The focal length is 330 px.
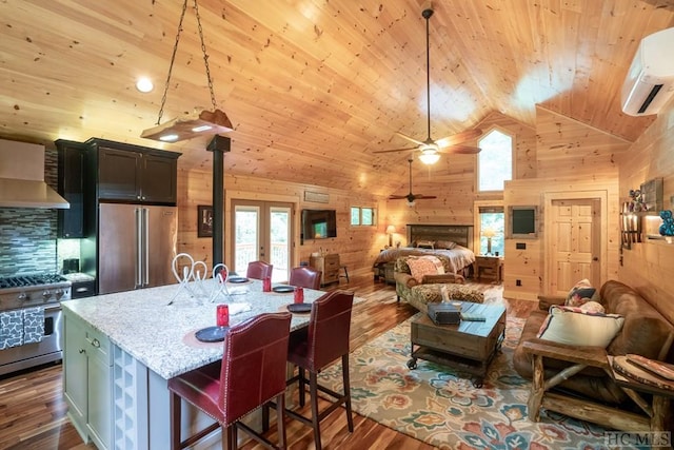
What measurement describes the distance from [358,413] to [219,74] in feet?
12.4

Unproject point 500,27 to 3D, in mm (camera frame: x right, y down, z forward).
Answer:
(1733, -2084, 3453)

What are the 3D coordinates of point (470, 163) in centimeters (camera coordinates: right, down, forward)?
(364, -167, 892)

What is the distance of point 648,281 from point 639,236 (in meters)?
0.60

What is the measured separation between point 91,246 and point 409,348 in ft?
13.5

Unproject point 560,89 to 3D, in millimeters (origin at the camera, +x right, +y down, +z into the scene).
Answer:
(3049, -1851, 4445)

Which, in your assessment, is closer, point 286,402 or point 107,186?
point 286,402

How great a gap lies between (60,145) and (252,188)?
295 cm

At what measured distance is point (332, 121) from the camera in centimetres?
553

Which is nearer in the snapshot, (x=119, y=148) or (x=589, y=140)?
(x=119, y=148)

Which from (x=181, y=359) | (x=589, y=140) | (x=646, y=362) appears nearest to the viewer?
(x=181, y=359)

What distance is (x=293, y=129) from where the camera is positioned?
5336 millimetres

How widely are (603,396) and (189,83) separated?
486cm

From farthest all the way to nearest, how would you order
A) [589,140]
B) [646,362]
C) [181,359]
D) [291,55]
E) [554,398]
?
[589,140] > [291,55] > [554,398] > [646,362] > [181,359]

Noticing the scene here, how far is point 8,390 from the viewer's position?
306cm

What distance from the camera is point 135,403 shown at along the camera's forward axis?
177 cm

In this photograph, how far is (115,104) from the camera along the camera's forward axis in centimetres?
364

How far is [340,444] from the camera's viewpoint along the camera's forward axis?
7.70 ft

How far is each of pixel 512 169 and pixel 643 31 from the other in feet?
20.6

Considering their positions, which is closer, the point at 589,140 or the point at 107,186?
the point at 107,186

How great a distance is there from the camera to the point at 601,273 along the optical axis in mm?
5816

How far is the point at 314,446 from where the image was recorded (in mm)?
2326

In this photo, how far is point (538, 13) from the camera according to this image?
279cm
